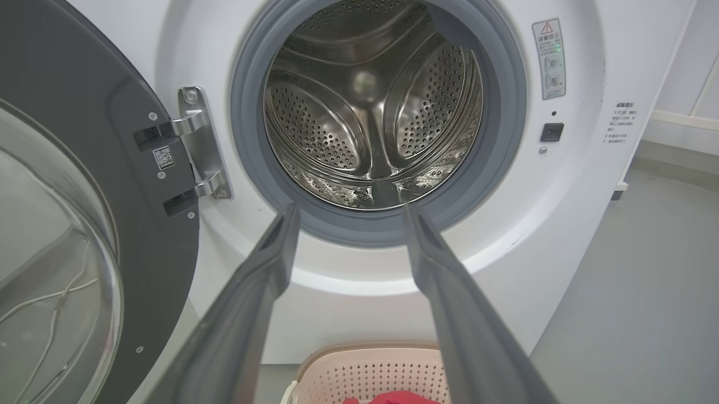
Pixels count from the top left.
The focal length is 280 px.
* **camera range to the surface at x=192, y=24:** 11 inches
* **depth at the surface at x=522, y=166:** 14 inches
* **the surface at x=255, y=98 to the surface at x=648, y=333 straight line:** 36 inches
* **the surface at x=255, y=98 camera depth:** 12 inches
* **3D dist the surface at x=192, y=24 to the surface at x=522, y=166:** 16 inches
* **camera distance difference the surface at x=602, y=276 vs the surface at x=348, y=218:** 12 inches
* **depth of the surface at x=648, y=333:** 24 inches
* **measured depth of the surface at x=131, y=352:** 11 inches
